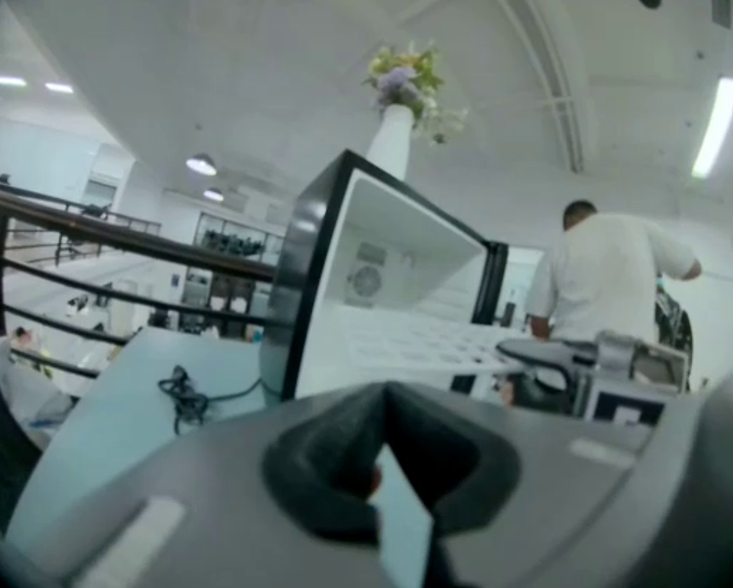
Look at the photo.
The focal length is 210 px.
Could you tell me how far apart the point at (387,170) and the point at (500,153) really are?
About 3.54 m.
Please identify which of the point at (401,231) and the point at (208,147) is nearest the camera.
The point at (401,231).
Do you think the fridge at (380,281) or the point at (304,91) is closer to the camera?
The fridge at (380,281).
